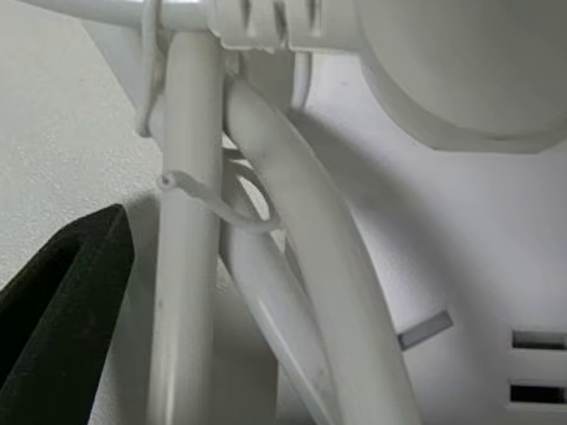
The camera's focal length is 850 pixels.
Along the camera's viewing axis, the spot at pixel x=360, y=374 is 3.1 inches out.
From the look of it, the spot at pixel x=553, y=224 is 3.9 inches from the camera.
The distance from the camera to the spot at pixel x=533, y=37 is 3.4 inches.
